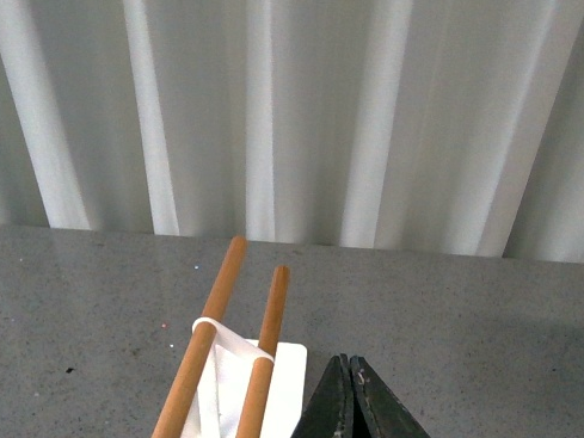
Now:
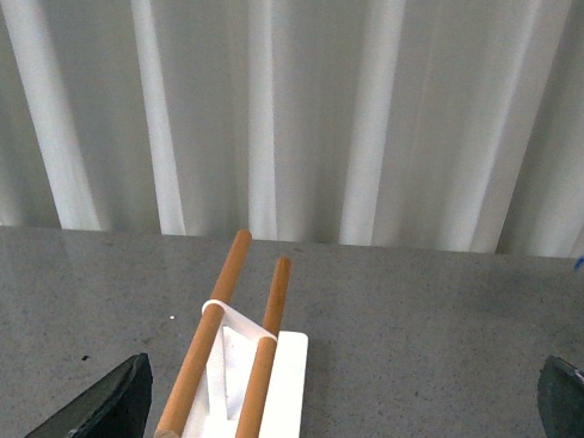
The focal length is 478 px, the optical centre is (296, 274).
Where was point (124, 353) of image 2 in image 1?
[112, 365]
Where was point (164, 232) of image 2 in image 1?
[157, 232]
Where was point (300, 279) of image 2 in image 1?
[299, 285]
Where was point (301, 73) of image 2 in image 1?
[302, 67]
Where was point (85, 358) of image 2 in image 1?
[69, 370]
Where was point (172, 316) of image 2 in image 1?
[164, 324]
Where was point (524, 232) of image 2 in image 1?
[533, 235]
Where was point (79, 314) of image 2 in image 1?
[65, 321]
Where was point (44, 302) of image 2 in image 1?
[29, 308]
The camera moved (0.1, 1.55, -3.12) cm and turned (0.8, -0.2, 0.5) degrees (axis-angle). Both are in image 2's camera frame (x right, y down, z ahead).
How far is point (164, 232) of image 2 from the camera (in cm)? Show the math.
In image 1: (157, 232)
Lens distortion: small
Without the rotation = (157, 232) rotated by (-0.8, 0.2, -0.5) degrees = (159, 240)
Disparity in y = 240 - 232 = 8 px, too small to triangulate
Depth: about 74.7 cm
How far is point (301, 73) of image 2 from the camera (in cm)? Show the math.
In image 1: (302, 67)
Lens distortion: small
Without the rotation = (302, 67) rotated by (-0.8, 0.2, -0.5) degrees = (302, 75)
Disparity in y = 75 - 73 = 2 px, too small to triangulate
Depth: about 59.6 cm
